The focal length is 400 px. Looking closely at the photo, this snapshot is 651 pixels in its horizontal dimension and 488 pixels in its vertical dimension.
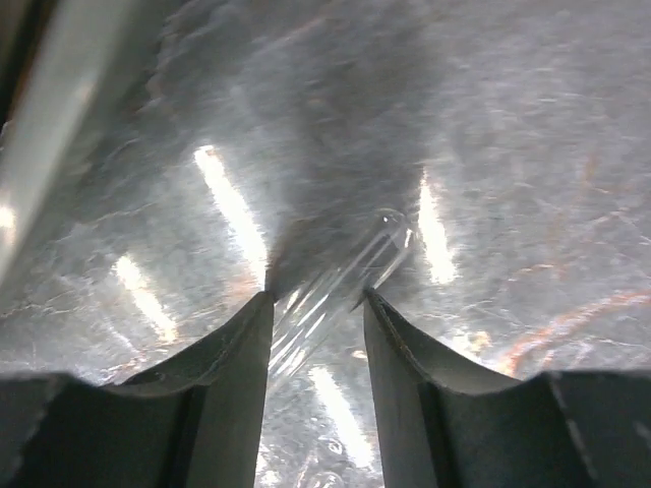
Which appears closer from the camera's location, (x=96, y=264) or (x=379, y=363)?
(x=379, y=363)

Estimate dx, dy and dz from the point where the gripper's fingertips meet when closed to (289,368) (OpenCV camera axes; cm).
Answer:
(-1.3, 3.2, 2.2)

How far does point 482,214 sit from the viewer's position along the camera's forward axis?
0.436 feet

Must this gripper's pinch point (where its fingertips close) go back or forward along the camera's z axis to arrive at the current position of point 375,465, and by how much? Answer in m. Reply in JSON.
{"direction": "forward", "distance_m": 0.048}

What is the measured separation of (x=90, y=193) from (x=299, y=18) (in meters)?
0.093

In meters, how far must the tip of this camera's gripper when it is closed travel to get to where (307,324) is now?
0.016

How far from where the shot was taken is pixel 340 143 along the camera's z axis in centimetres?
12.6

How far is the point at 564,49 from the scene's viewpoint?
0.359 feet

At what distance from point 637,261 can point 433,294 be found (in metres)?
0.070

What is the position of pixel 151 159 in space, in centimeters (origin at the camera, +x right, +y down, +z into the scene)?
(-5.7, -2.9, 13.2)

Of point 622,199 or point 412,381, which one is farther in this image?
point 622,199

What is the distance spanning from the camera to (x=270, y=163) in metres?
0.130

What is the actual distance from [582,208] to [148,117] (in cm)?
14.4

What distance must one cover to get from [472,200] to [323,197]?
0.161 feet

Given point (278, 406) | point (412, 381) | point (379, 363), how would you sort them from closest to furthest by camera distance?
point (412, 381)
point (379, 363)
point (278, 406)

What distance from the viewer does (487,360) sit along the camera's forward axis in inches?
6.37

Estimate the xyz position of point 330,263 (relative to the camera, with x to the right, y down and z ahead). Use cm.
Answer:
(0.2, 0.7, 14.6)

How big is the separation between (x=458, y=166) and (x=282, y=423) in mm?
140

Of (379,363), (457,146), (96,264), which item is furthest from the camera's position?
(96,264)

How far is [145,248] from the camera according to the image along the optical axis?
148 millimetres

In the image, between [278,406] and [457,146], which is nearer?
[457,146]

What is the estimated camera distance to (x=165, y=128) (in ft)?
0.416

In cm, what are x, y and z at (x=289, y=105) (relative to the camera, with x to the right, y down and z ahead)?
(-1.0, -4.3, 12.1)

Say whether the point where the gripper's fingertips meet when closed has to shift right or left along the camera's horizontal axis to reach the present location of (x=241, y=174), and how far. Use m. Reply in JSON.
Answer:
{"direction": "left", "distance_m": 0.025}

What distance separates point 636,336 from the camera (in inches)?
5.96

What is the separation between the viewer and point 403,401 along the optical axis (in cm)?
7.4

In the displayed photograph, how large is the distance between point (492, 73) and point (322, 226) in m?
0.070
